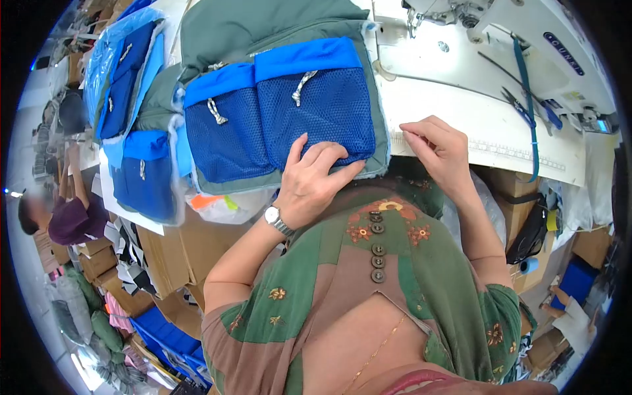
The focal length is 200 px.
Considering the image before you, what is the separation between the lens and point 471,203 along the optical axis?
0.22 metres

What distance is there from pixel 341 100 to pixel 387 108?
0.07 m

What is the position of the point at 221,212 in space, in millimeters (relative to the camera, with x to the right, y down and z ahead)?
(-330, 63, 640)

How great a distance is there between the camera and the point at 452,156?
19.0 cm

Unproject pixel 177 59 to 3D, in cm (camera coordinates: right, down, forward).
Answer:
(-29.4, -28.0, 27.7)

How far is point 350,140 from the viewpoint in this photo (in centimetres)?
26.4

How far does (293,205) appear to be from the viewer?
0.27 meters

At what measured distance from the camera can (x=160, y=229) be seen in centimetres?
37.1

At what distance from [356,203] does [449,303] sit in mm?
227

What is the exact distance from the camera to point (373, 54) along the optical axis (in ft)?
0.80

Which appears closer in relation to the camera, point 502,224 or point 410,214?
point 410,214

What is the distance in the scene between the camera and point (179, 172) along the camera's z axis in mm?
326

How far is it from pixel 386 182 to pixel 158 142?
470mm

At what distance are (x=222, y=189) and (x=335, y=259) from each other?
0.773ft

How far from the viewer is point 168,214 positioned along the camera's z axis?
350 millimetres

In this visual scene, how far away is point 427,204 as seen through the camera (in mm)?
414

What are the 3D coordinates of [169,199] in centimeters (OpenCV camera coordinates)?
(-30.6, 1.1, 33.9)

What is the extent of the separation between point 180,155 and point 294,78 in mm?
254

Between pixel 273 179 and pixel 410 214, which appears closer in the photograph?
pixel 410 214

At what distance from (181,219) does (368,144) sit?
39.2 cm
